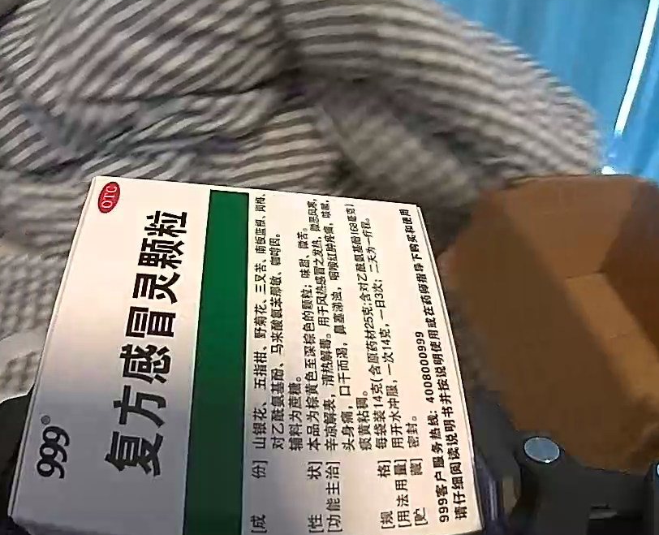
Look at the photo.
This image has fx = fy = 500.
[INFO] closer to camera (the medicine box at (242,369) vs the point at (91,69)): medicine box at (242,369)
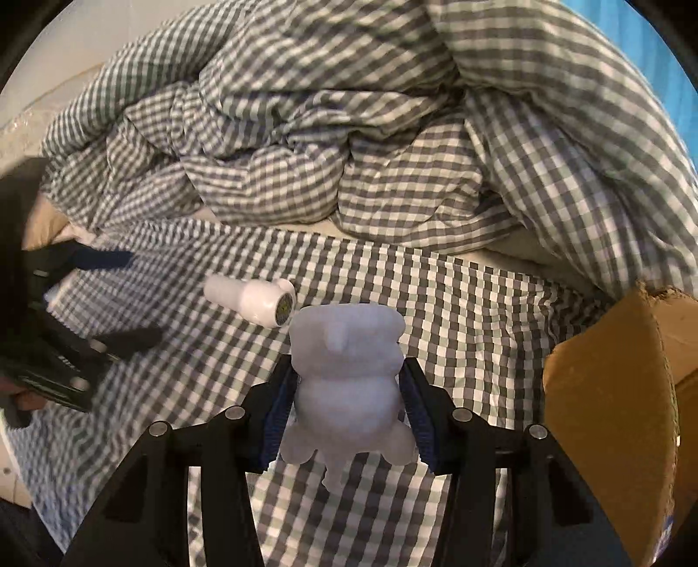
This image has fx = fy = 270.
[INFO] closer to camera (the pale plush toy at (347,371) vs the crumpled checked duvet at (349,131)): pale plush toy
